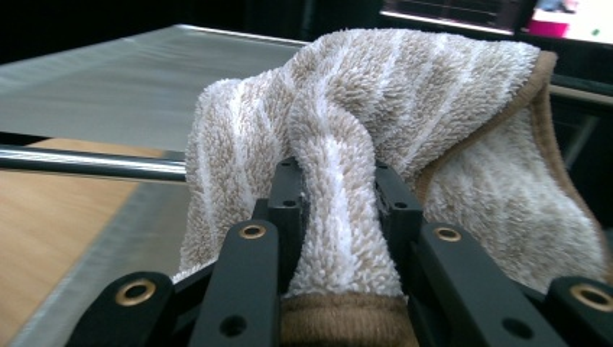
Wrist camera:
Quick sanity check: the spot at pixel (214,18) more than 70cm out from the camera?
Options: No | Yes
Yes
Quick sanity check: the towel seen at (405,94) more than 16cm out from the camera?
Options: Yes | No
No
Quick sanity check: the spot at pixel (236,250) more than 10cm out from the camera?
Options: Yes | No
No
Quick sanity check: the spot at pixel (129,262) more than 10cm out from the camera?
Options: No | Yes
Yes
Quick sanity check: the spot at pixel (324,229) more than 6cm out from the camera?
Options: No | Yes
Yes
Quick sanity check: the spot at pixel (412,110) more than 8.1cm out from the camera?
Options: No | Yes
Yes
